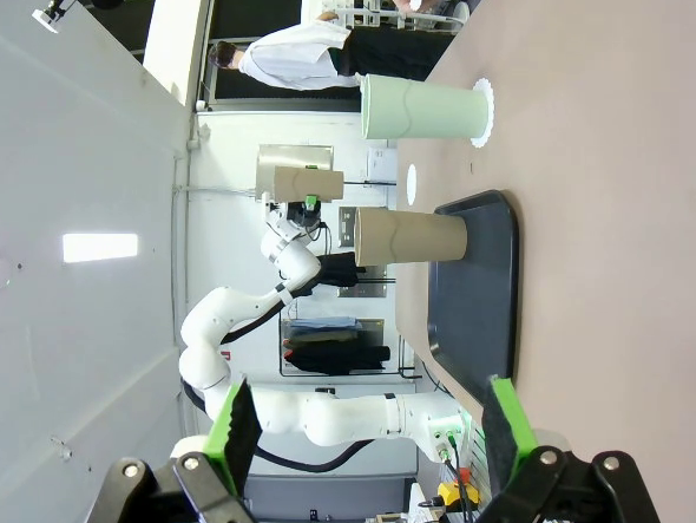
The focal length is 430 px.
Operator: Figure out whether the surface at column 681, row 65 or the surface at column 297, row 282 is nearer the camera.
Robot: the surface at column 681, row 65
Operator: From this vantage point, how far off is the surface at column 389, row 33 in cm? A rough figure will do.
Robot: 218 cm
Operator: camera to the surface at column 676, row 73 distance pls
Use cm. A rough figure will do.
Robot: 19 cm
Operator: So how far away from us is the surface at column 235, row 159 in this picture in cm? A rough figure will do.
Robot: 418 cm
